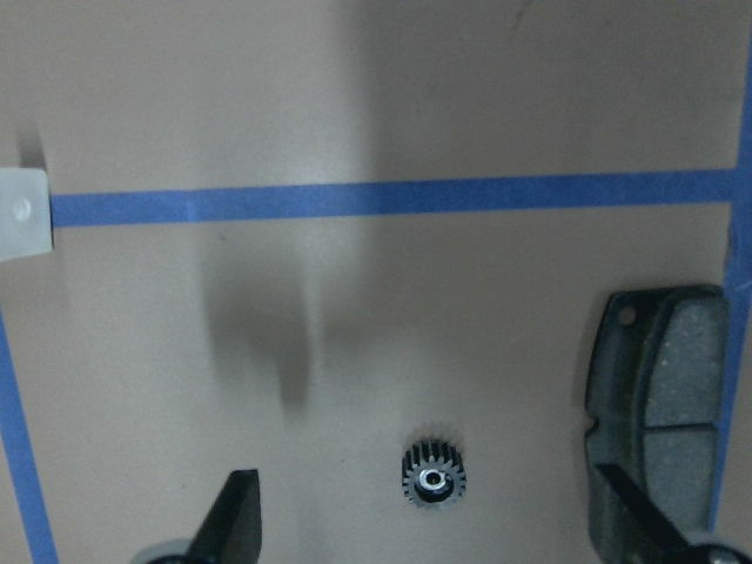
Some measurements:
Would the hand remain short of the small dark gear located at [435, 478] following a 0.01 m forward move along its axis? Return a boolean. true
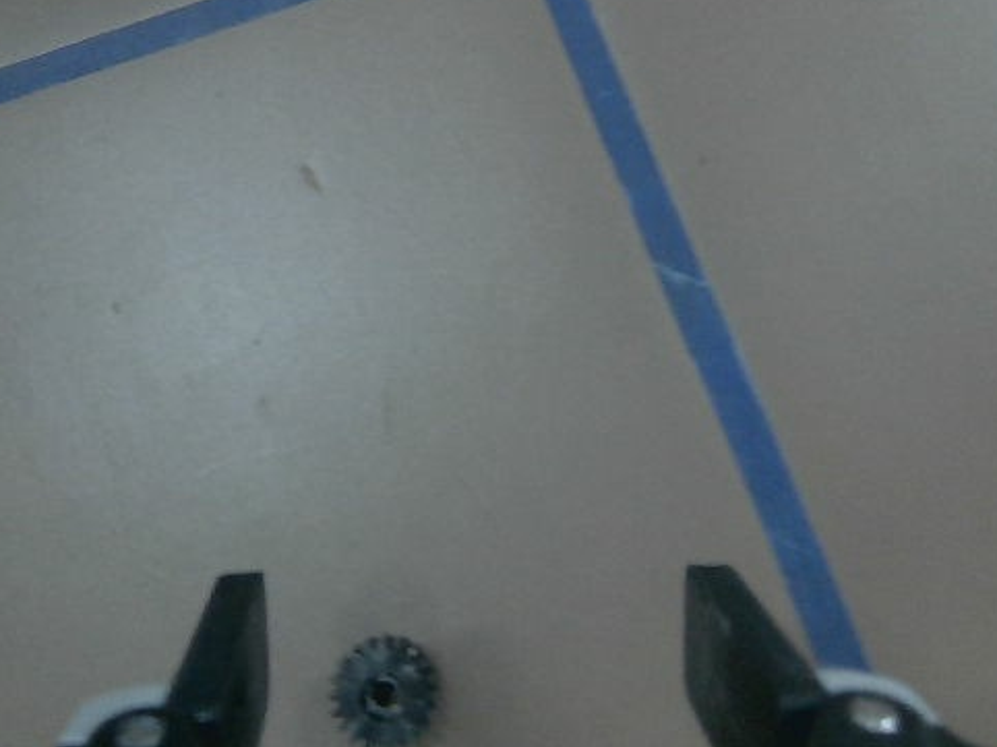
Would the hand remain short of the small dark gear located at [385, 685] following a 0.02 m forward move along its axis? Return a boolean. true
